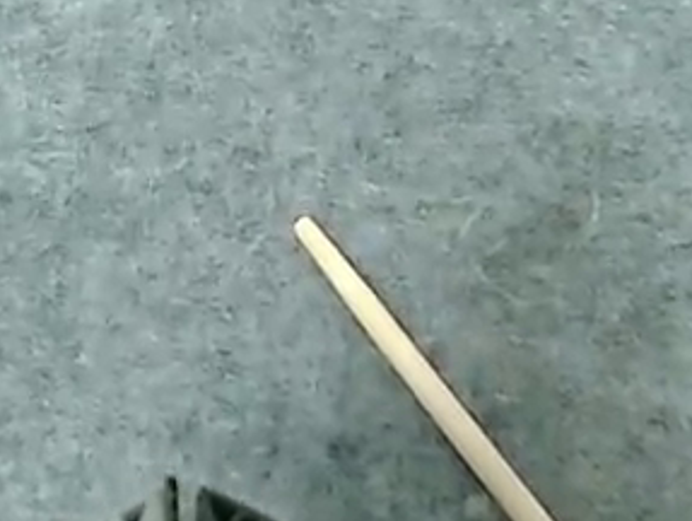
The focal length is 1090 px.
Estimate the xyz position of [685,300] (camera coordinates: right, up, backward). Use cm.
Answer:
(6.1, -0.7, -20.3)

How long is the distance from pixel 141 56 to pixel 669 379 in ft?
0.372

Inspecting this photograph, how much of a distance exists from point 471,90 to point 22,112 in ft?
0.277

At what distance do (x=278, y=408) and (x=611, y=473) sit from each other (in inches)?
2.30

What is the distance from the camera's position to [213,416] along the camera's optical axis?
7.37 inches

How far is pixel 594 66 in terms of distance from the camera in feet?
0.714

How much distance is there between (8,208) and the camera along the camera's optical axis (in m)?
0.195

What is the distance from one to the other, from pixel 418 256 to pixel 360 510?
47 mm

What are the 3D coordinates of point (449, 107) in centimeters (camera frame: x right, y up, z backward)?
(2.0, 2.9, -21.2)

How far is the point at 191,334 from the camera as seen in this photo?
19.1cm

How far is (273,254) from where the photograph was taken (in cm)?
19.7

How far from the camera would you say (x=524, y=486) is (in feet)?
0.607

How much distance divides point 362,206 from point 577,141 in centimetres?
4.3

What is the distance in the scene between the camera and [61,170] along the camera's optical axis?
0.652ft

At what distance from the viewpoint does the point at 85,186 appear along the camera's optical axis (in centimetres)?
19.8

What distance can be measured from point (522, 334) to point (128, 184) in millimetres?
76

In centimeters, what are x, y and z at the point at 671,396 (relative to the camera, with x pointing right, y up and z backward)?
(5.7, -2.4, -19.6)

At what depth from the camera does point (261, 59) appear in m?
0.211
